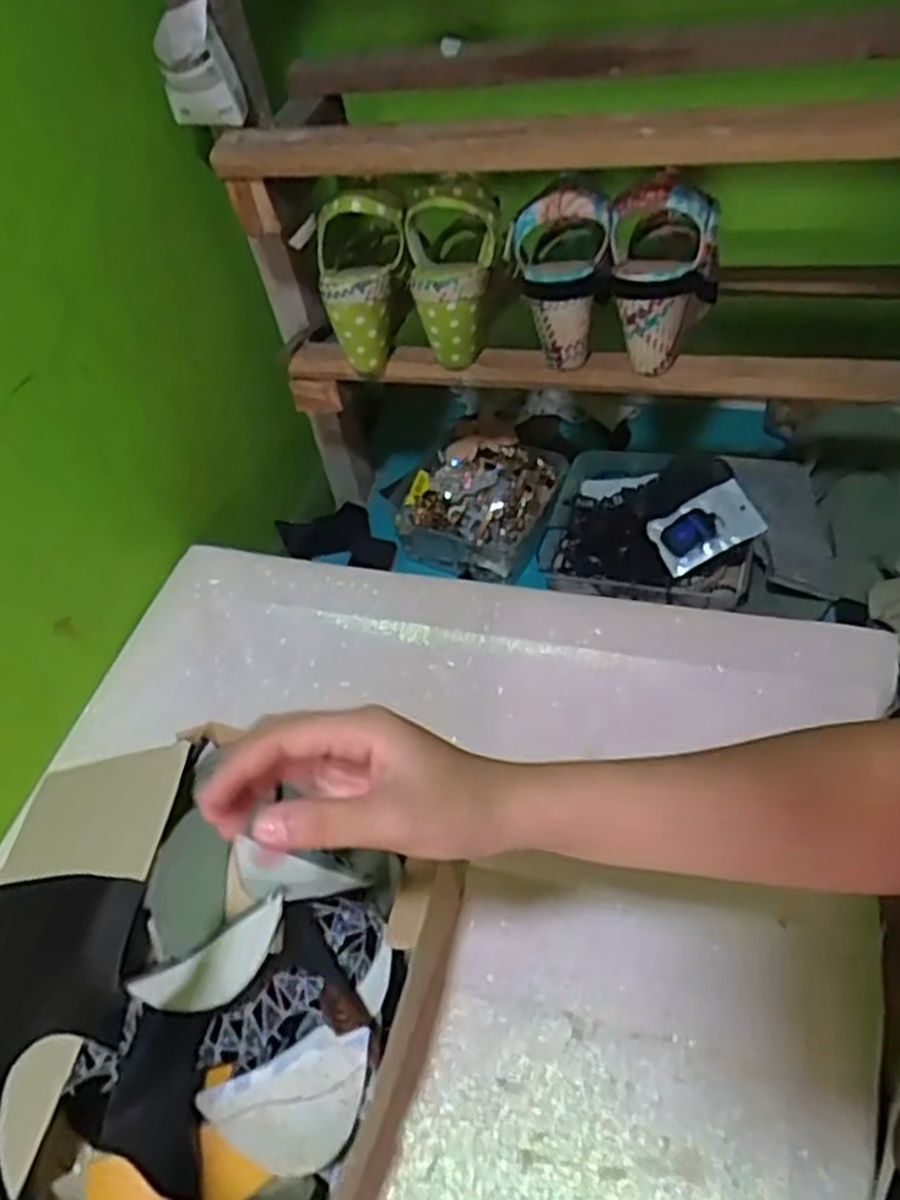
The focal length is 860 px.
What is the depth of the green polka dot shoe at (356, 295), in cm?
74.5
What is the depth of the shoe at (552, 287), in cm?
70.7
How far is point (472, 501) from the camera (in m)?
0.915
